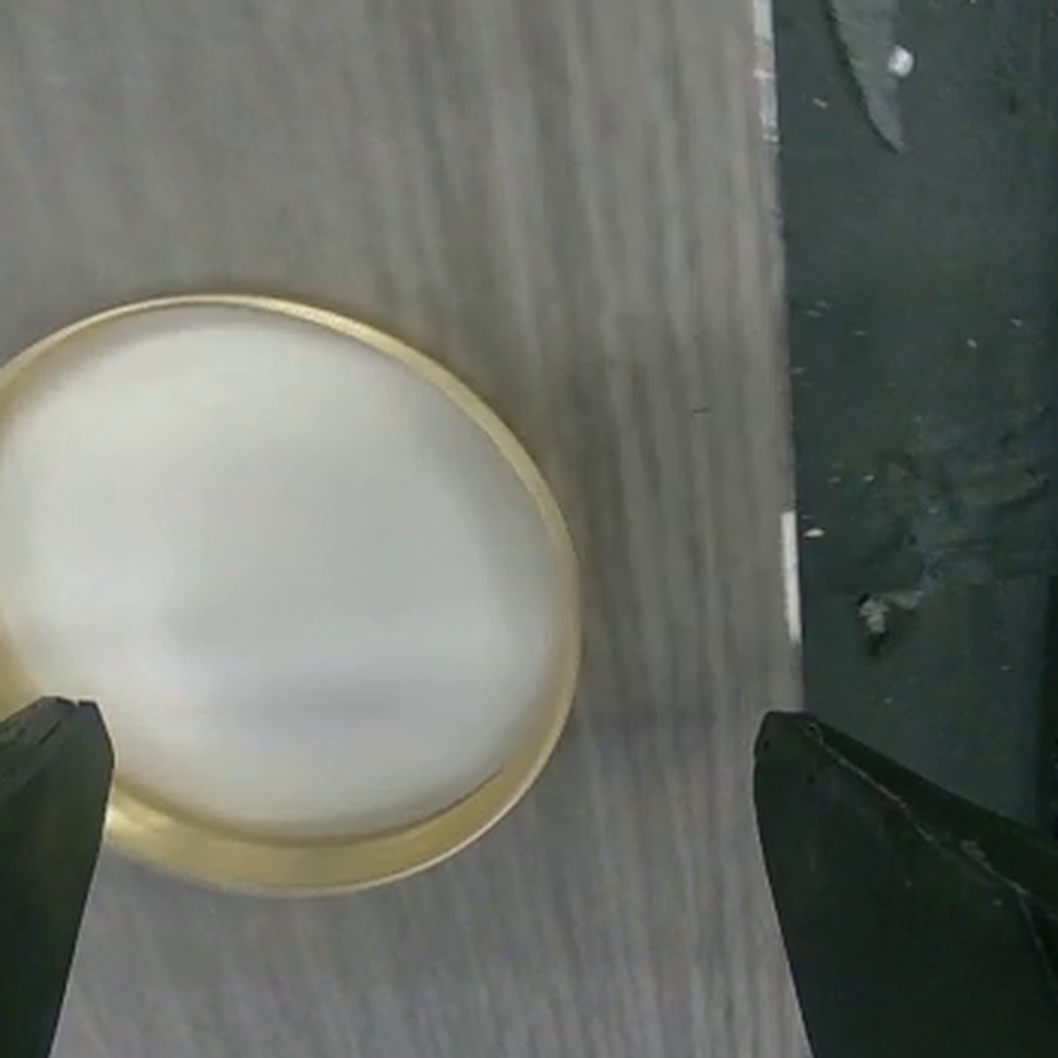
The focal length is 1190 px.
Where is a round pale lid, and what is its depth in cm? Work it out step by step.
Location: (257, 592)
Endpoints: (12, 361), (505, 813)
Size in pixels = sqrt((505 - 12)^2 + (813 - 361)^2) = 669 px
True size ≈ 9.0 cm
Distance = focal length * true size / size in pixels = 1190 * 9.0 / 669 = 16.0 cm
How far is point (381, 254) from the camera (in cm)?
14.0
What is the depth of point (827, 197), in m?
0.146
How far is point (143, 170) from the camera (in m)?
0.138
